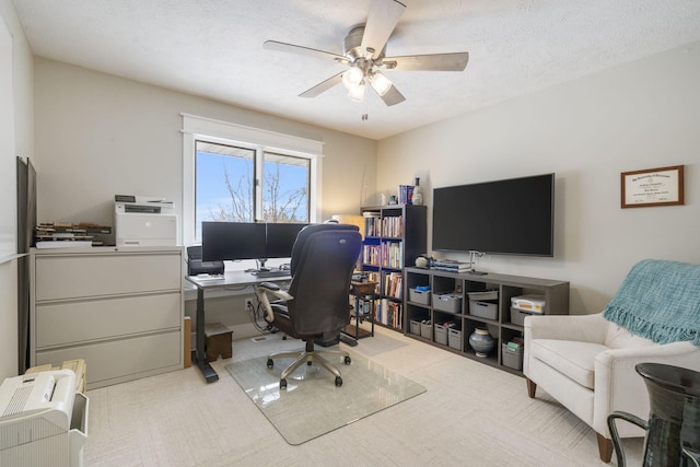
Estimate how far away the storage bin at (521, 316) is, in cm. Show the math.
Opposite edges: (510, 307), (532, 314)
True span ~ 19.4 cm
Span in the image = sqrt((532 - 510)**2 + (314 - 307)**2) = 23 px
Focal length ~ 320 px
Distance = focal length * true span / span in the image = 320 * 19.4 / 23 = 269.9 cm
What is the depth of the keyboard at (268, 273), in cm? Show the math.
Opposite edges: (252, 273), (290, 272)
True span ~ 36.7 cm
Span in the image = sqrt((290 - 252)**2 + (273 - 272)**2) = 38 px
Distance = focal length * true span / span in the image = 320 * 36.7 / 38 = 309.1 cm
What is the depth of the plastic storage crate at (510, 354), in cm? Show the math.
Opposite edges: (512, 342), (512, 369)
True span ~ 22.2 cm
Span in the image = 369 - 342 = 27 px
Distance = focal length * true span / span in the image = 320 * 22.2 / 27 = 263.1 cm
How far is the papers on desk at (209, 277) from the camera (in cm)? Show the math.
Opposite edges: (191, 276), (224, 276)
True span ~ 29.2 cm
Span in the image = 224 - 191 = 33 px
Distance = focal length * true span / span in the image = 320 * 29.2 / 33 = 283.2 cm
